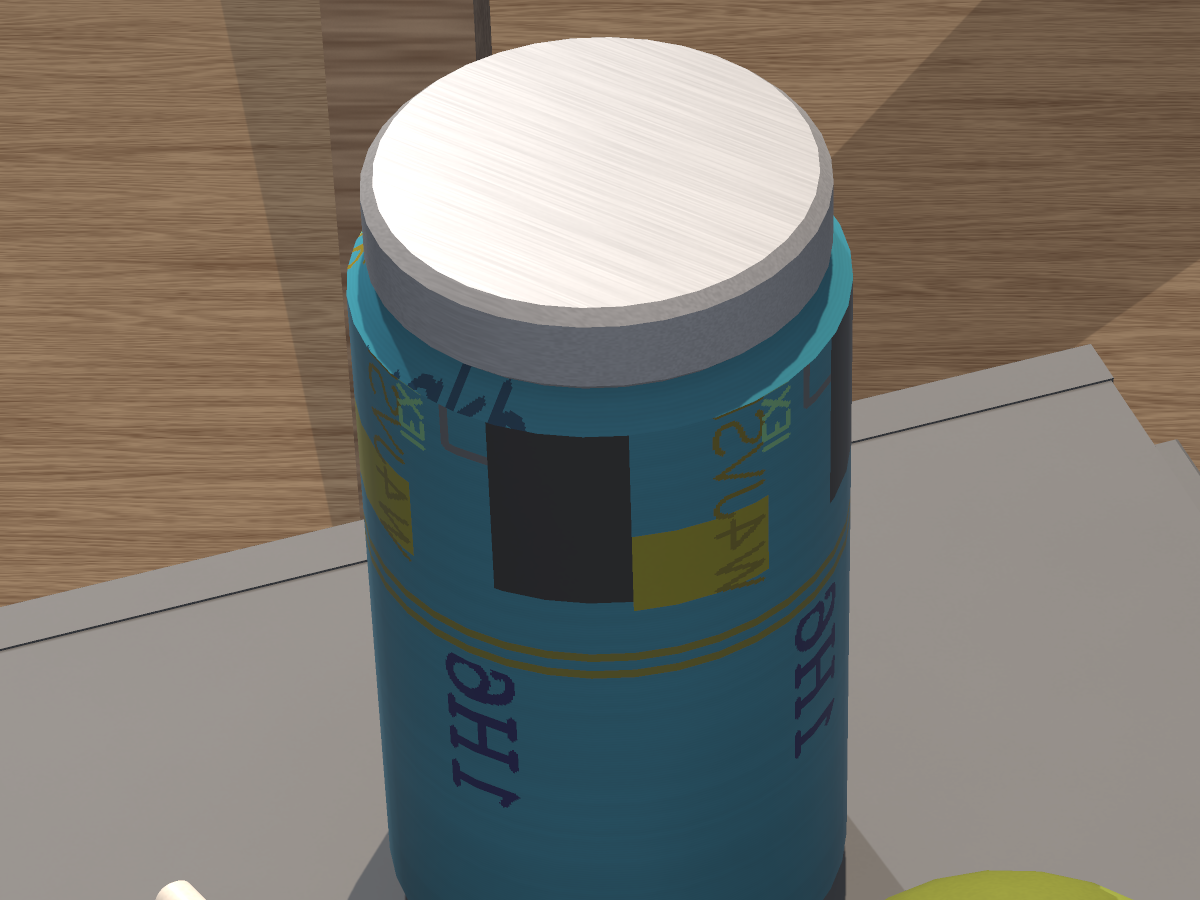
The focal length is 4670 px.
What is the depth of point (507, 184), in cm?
69.1
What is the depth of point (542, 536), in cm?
69.1
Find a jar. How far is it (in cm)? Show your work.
Location: (606, 479)
Endpoints: (360, 468), (850, 468)
Apparent size = 850 - 360 = 490 px
Actual size ~ 7.5 cm
Depth = focal length * actual size / apparent size = 4670 * 7.5 / 490 = 71.5 cm
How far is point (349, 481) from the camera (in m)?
2.879
